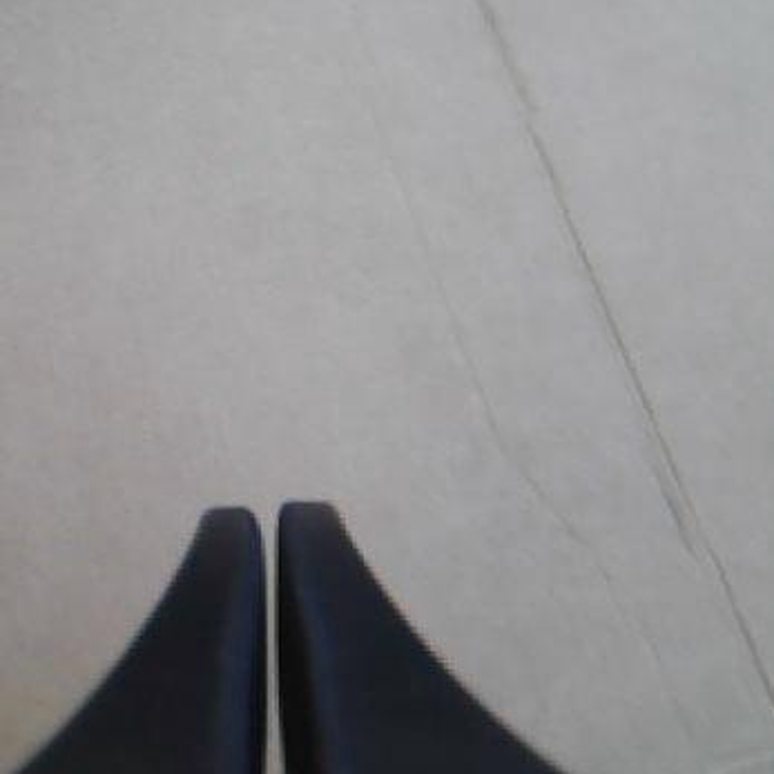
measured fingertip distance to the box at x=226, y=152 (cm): 18
